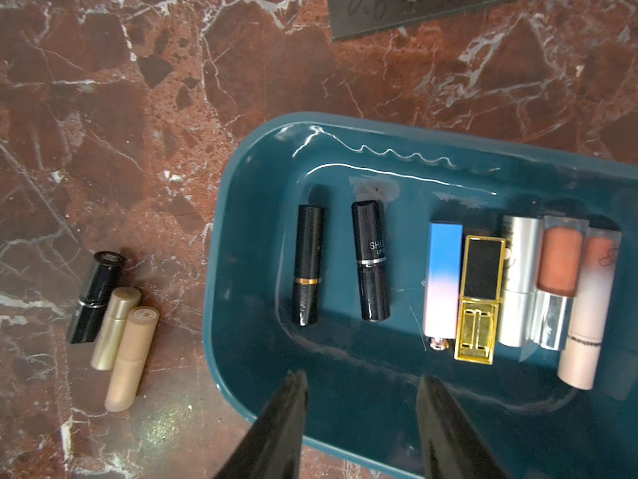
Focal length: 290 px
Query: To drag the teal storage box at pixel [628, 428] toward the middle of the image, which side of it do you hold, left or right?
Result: Left.
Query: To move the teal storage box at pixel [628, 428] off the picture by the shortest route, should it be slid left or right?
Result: Right.
